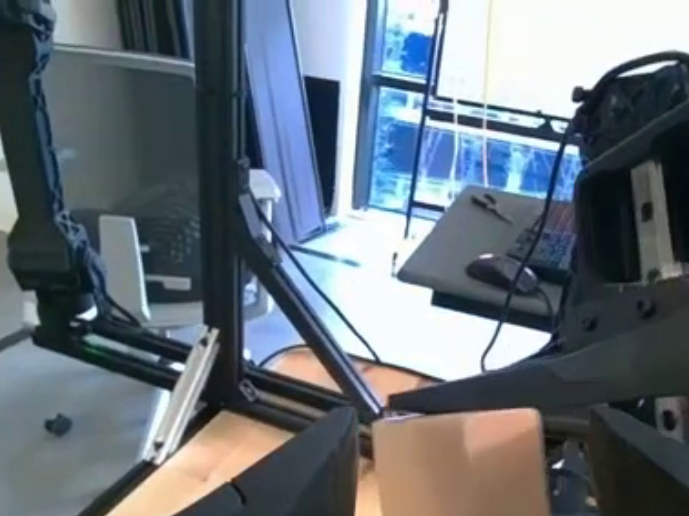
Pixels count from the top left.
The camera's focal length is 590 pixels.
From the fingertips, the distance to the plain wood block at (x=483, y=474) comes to 3 centimeters.
